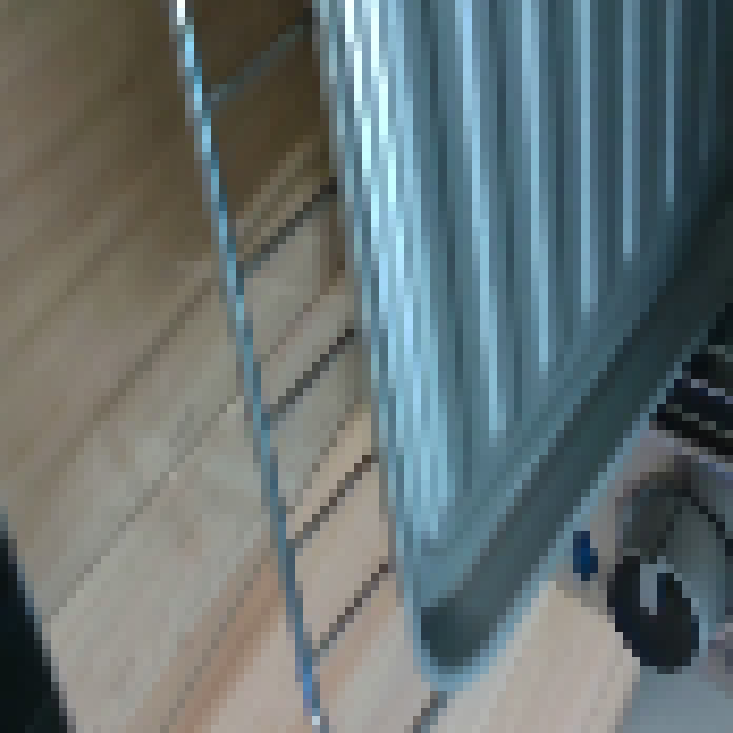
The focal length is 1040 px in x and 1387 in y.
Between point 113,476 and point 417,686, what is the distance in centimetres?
20.9

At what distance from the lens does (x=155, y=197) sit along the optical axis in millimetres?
281

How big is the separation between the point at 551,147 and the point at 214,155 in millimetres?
100

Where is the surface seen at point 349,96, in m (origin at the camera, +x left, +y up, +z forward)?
(0.003, 0.035, 0.184)

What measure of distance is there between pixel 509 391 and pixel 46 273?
4.52 inches

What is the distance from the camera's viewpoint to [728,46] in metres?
0.305

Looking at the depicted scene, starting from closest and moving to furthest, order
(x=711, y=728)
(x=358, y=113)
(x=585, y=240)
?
(x=358, y=113), (x=585, y=240), (x=711, y=728)

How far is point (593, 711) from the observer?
654mm

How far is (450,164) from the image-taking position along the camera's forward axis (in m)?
0.216

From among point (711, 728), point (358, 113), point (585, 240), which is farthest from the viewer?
point (711, 728)

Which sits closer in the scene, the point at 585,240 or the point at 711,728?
the point at 585,240

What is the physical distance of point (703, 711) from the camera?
0.723 meters

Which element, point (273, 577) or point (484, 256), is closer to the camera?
point (484, 256)

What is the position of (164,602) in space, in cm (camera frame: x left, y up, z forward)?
(6.0, -5.3, 31.3)

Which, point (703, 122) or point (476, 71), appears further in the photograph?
point (703, 122)

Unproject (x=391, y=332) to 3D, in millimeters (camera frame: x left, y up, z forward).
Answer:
(-5, 5, 210)

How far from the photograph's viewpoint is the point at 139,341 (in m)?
0.286

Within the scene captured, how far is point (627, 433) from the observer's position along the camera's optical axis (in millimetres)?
281

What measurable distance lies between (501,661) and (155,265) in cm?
30.1

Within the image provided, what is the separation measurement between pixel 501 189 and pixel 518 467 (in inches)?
2.34

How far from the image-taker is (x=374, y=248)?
0.199 meters

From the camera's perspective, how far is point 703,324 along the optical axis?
0.303 metres

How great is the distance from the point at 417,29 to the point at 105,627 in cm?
16.3
